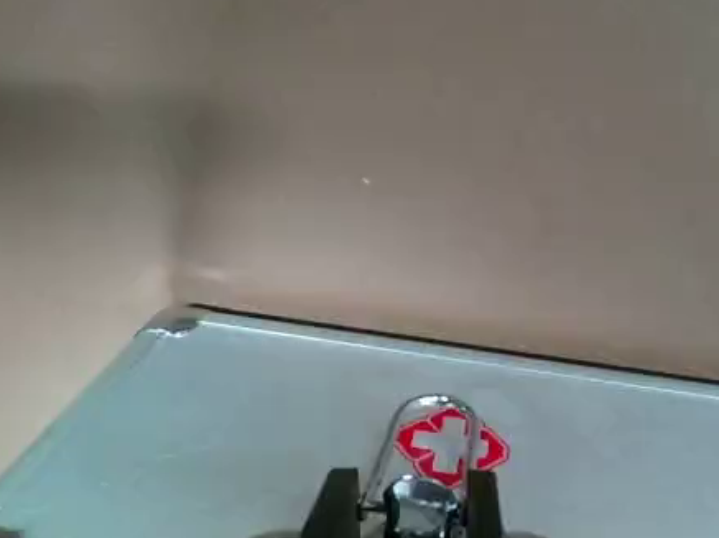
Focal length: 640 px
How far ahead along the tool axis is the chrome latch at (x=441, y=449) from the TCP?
Roughly 0.033 m.

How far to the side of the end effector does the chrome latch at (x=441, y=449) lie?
About 0.006 m right.

